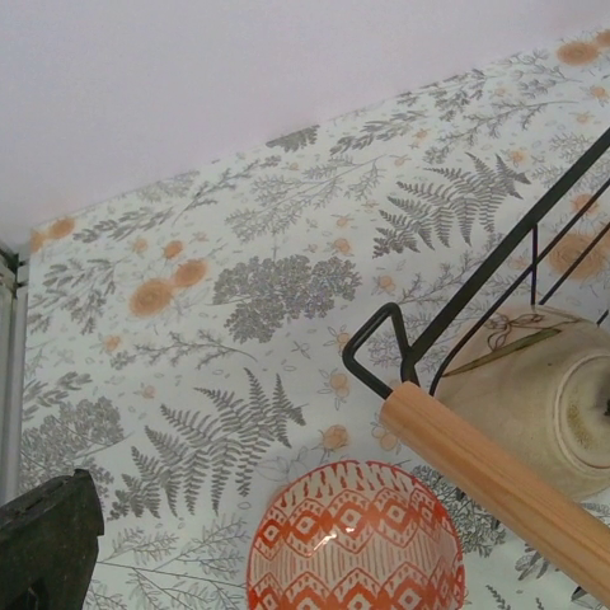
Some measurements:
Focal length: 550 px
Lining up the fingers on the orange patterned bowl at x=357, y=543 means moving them 0.01m to the right and 0.21m down.
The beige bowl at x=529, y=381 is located 0.20m from the end effector's fingertips.
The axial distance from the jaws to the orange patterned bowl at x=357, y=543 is 0.17m.
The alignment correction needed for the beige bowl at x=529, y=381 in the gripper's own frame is 0.09m to the right and 0.08m down.
